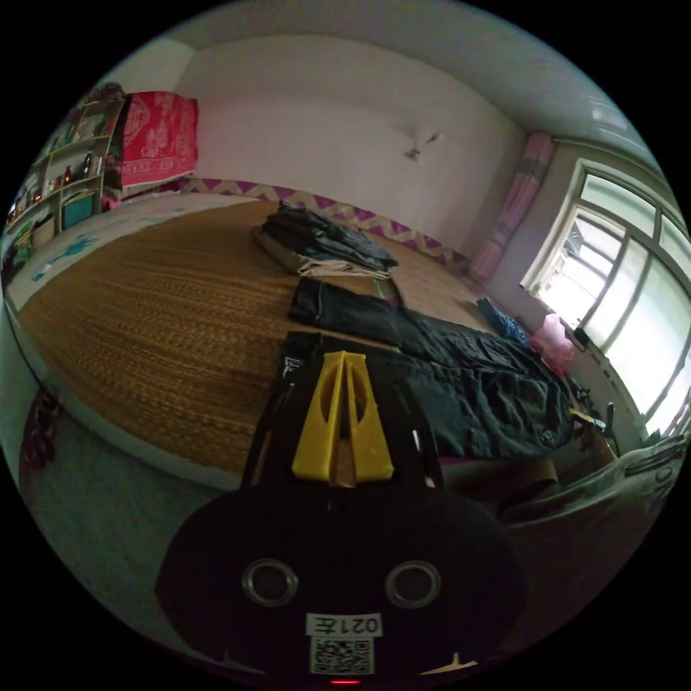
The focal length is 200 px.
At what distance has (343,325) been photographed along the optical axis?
440mm

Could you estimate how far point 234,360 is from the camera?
28.8cm

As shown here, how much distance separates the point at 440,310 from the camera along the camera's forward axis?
810 mm

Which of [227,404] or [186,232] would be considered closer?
[227,404]

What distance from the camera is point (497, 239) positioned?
1852 mm

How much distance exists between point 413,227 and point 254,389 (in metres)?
2.586

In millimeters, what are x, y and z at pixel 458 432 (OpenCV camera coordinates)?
(203, 155, 339)

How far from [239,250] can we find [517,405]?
1020mm

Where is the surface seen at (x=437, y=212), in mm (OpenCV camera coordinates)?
(1046, -1649, 1997)

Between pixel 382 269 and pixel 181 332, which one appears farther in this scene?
pixel 382 269

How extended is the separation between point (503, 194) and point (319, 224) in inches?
114.20

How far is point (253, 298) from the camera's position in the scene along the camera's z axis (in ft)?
1.379

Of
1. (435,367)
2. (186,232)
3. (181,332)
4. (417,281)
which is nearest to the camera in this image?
(181,332)

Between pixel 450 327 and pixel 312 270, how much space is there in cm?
52.8

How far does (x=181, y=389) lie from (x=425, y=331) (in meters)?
0.602

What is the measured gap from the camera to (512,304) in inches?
72.76

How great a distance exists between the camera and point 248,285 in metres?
0.453

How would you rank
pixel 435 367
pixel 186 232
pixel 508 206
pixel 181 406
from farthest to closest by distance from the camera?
pixel 508 206, pixel 186 232, pixel 435 367, pixel 181 406

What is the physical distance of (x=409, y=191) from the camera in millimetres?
1844

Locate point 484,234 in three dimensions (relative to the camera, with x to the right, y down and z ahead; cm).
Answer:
(176.7, -153.6, 210.9)

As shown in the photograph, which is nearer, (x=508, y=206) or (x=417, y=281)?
(x=417, y=281)

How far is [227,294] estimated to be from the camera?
404 millimetres

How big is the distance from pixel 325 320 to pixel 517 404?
0.608 m
